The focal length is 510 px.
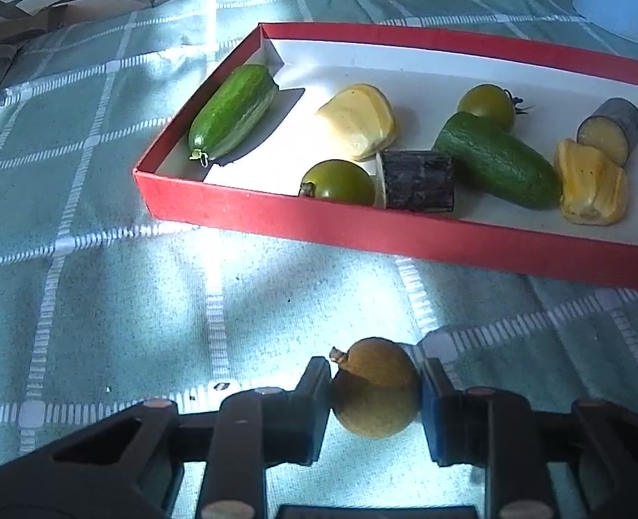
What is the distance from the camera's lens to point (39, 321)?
0.23 metres

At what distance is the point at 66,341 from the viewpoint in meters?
0.22

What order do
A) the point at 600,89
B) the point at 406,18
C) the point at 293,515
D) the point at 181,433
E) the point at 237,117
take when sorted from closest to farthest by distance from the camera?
the point at 293,515 → the point at 181,433 → the point at 237,117 → the point at 600,89 → the point at 406,18

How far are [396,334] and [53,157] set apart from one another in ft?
0.89

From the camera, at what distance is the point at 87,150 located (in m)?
0.32

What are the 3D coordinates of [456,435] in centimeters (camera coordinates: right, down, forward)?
(2.8, 3.7, 10.0)

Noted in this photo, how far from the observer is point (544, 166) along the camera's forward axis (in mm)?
235

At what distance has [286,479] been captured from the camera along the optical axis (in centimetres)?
17.5

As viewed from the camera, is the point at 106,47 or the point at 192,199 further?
the point at 106,47

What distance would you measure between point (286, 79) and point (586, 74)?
21.9 cm

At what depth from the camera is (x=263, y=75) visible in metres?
0.30

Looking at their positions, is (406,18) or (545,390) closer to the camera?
(545,390)

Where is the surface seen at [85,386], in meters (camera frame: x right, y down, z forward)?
(-0.104, 0.056, 0.204)

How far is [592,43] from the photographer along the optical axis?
0.39m

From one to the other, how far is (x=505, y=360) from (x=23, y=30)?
0.60 m

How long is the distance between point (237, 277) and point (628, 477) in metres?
0.20

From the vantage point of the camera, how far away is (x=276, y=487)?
6.82 inches
